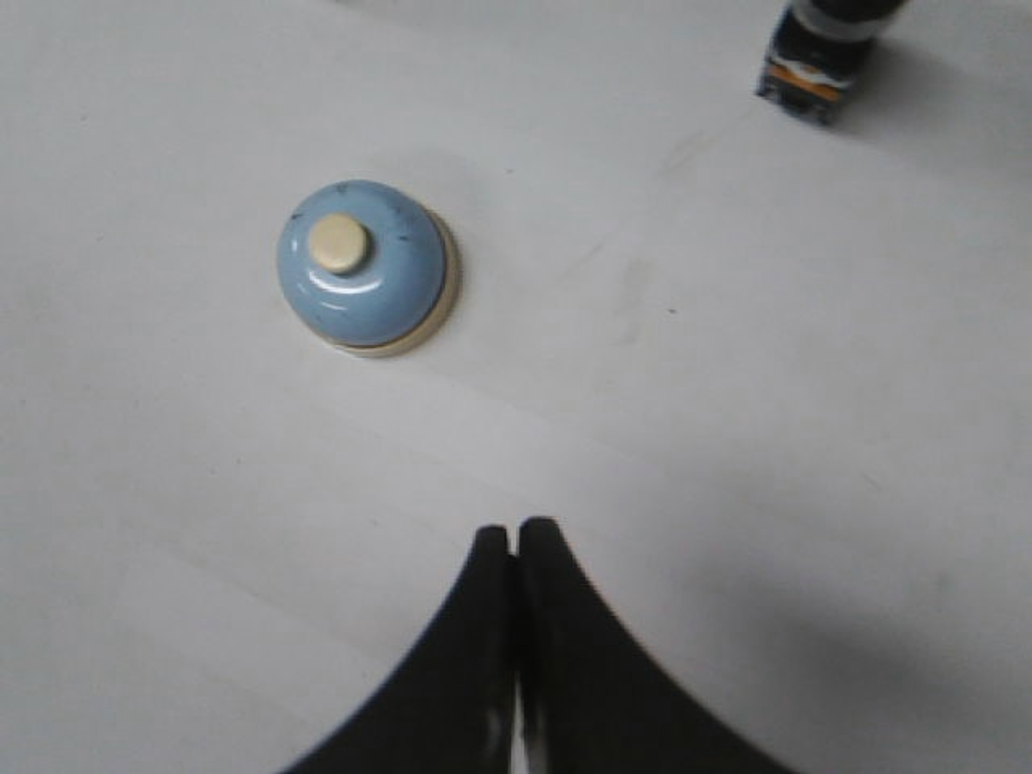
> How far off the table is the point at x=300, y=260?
It's 3.6 centimeters up.
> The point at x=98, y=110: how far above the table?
It's 0.0 centimeters up.
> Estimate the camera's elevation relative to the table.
It's 28.9 centimeters up.
